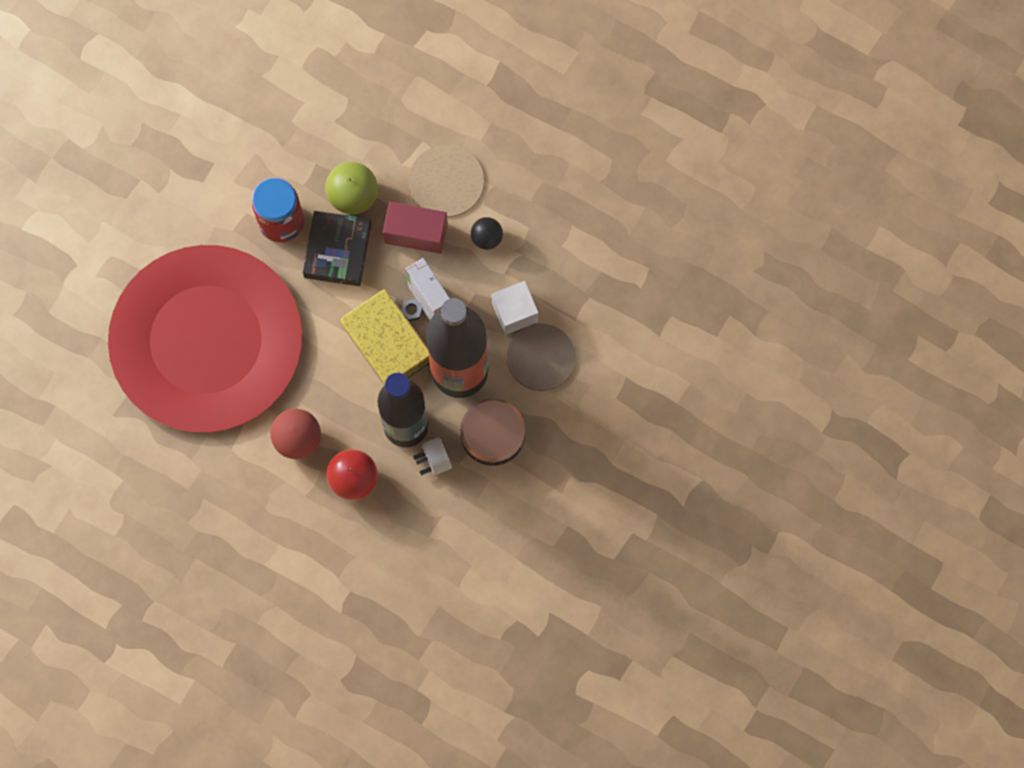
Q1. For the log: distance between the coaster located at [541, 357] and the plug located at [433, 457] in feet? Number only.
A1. 0.7

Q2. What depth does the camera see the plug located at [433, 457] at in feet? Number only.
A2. 10.5

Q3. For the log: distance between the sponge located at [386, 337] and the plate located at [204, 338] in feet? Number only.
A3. 0.8

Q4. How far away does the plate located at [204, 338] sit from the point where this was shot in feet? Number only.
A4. 10.8

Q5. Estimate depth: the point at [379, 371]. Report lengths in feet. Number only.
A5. 10.6

